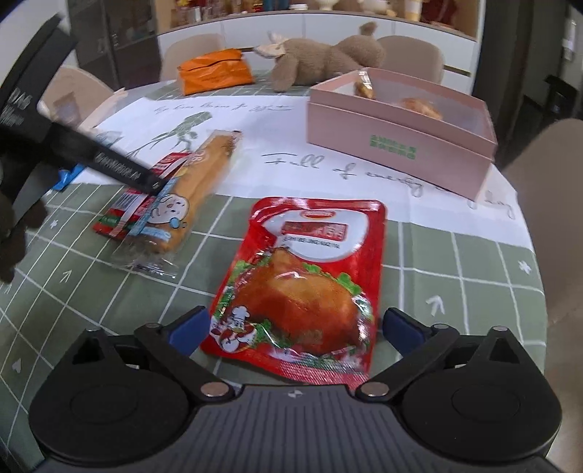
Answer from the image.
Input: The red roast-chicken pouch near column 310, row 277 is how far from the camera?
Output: It's 128 millimetres away.
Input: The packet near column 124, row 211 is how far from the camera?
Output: It's 221 millimetres away.
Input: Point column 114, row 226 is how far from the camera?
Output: It's 210 millimetres away.
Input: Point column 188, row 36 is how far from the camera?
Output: It's 1043 millimetres away.
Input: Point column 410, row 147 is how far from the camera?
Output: It's 232 millimetres away.
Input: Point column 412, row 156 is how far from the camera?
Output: It's 237 millimetres away.
